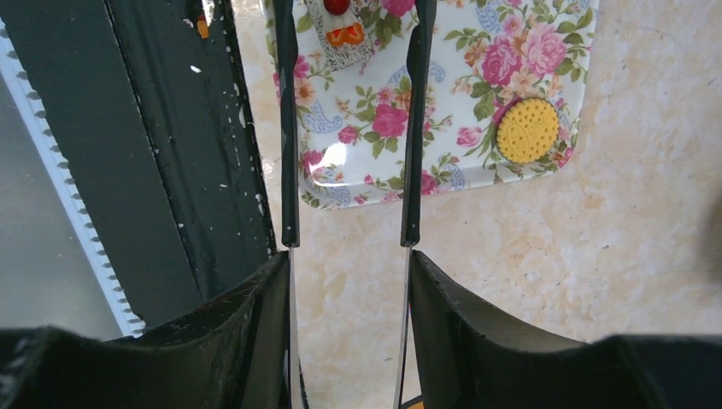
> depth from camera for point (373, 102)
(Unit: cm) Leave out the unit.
25.3
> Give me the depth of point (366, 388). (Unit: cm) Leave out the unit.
37.6
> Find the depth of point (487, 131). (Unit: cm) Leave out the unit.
27.6
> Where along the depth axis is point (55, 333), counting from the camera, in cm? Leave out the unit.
3.4
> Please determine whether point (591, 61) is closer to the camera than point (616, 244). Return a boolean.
true
